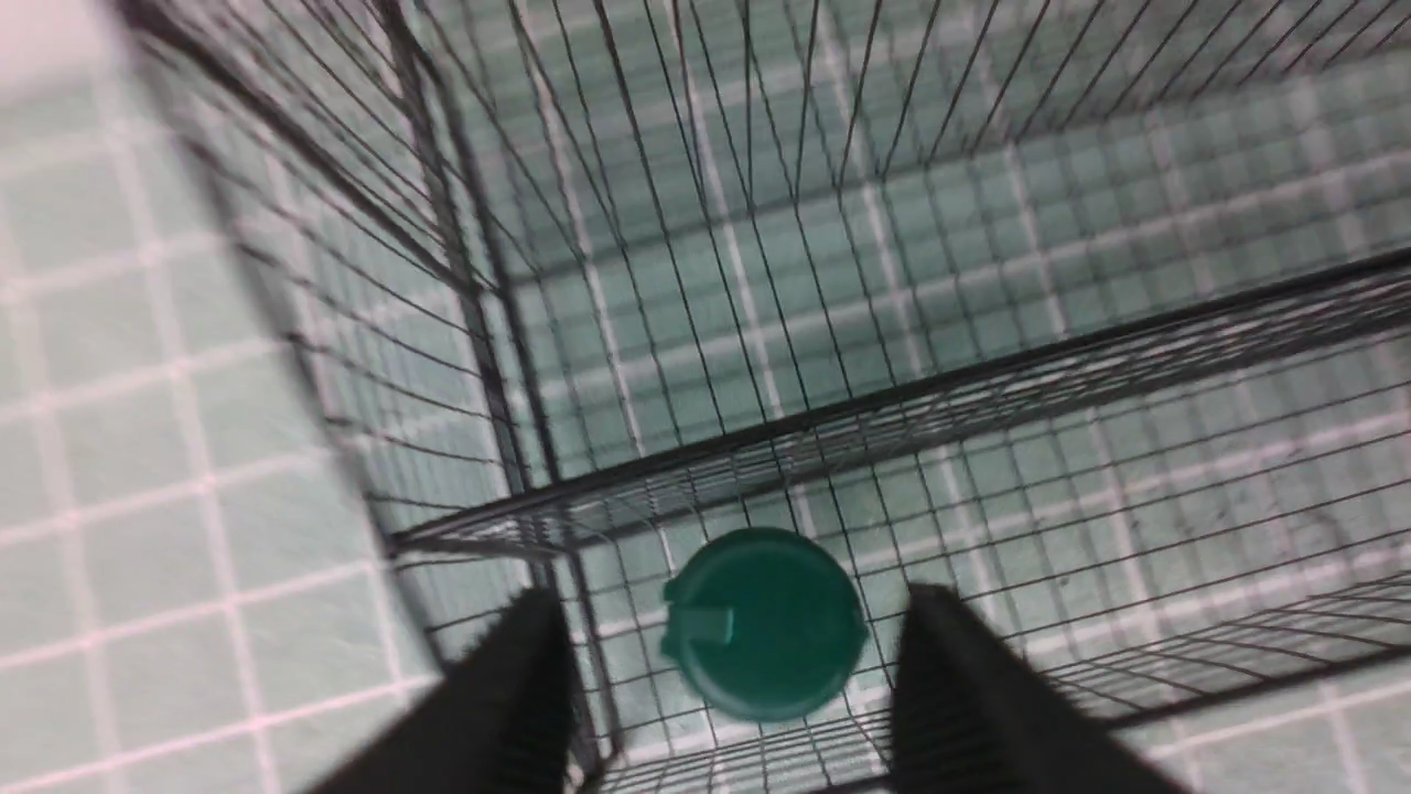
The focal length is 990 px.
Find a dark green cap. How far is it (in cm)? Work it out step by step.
Position in the image: (763, 624)
Edges: (700, 549), (828, 702)
Size in pixels = √((828 − 700)² + (702 − 549)²) = 199 px
Actual size ≈ 3.8 cm
Distance from the camera = focal length × actual size ÷ size in pixels = 990 × 3.8 ÷ 199 = 18.9 cm
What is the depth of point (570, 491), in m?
0.181
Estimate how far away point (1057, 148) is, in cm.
33.8
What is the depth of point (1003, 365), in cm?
17.8
